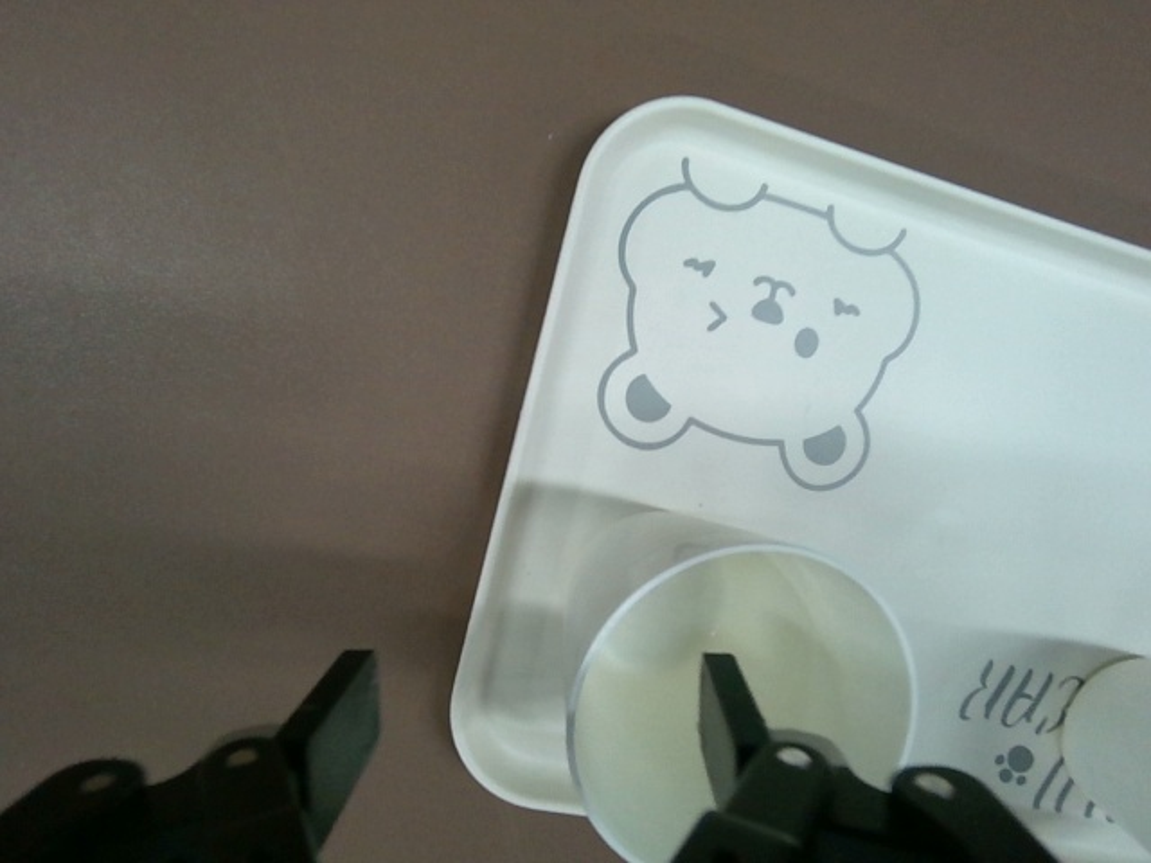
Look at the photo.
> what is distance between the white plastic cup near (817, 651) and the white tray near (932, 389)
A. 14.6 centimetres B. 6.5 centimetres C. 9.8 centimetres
C
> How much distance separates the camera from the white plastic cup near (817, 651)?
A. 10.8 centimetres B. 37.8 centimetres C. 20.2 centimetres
C
